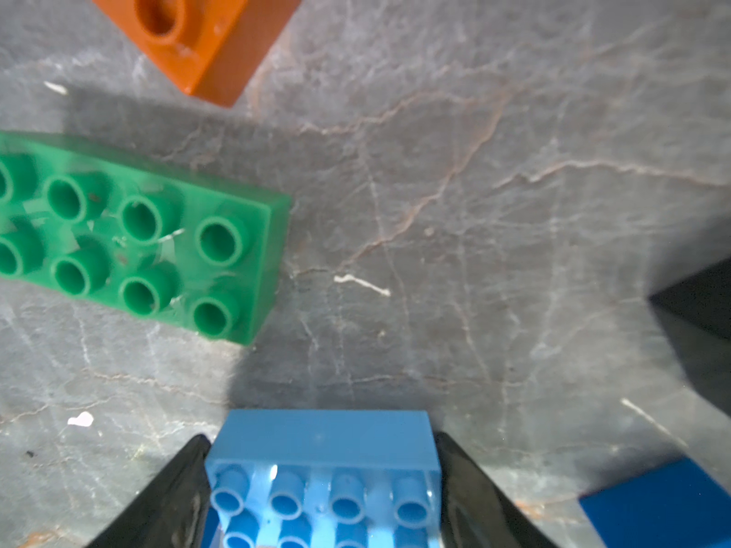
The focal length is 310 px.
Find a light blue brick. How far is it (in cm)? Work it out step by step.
Position in the image: (320, 478)
Edge pixels: (209, 479), (440, 479)
Size in the image = 440 - 209 = 231 px
True size ~ 6.0 cm
Distance from the camera = focal length * true size / size in the image = 310 * 6.0 / 231 = 8.1 cm
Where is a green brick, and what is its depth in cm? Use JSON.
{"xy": [149, 238], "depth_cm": 6.1}
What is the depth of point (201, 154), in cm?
7.8
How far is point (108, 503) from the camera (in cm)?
12.9
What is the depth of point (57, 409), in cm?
11.5
